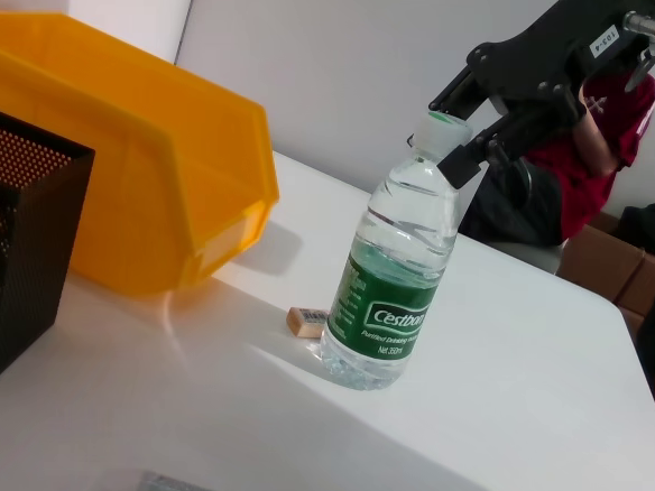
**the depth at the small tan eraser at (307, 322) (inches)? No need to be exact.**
18 inches

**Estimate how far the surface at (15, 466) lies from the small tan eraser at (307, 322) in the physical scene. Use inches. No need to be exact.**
8 inches

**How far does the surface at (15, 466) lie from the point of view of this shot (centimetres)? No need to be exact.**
30 centimetres

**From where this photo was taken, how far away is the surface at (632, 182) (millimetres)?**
2709 millimetres

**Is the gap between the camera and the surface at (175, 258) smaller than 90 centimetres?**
Yes

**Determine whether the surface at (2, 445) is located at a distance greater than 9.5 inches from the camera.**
Yes

